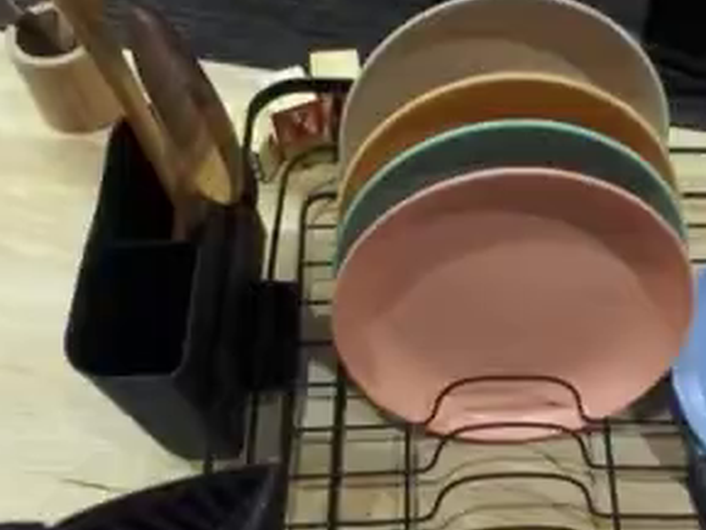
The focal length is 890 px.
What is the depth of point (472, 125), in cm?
38.2
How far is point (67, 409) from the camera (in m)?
0.501
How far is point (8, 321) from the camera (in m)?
0.526
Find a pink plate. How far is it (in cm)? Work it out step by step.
Position in the image: (516, 274)
Opposite edges: (333, 304), (690, 304)
Apparent size = 690 − 333 = 357 px
Physical size ≈ 17.2 cm
Distance from the camera = focal length × physical size ÷ apparent size = 890 × 17.2 ÷ 357 = 42.9 cm
